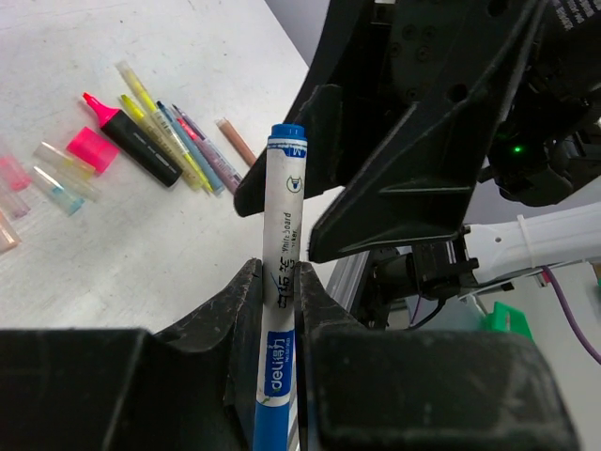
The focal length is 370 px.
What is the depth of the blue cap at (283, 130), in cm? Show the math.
True span ≈ 1.2 cm
Endpoints: (271, 129), (304, 132)
Span in the image = sqrt((304 - 271)^2 + (132 - 129)^2) = 33 px
Depth = focal length * true span / span in the image = 370 * 1.2 / 33 = 13.5 cm
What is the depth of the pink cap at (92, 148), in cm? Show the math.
True span ≈ 2.3 cm
Endpoints: (84, 160), (101, 137)
Span in the image = sqrt((101 - 84)^2 + (160 - 137)^2) = 29 px
Depth = focal length * true span / span in the image = 370 * 2.3 / 29 = 29.3 cm
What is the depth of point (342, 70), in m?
0.172
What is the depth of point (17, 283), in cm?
23.1
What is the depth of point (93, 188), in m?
0.283
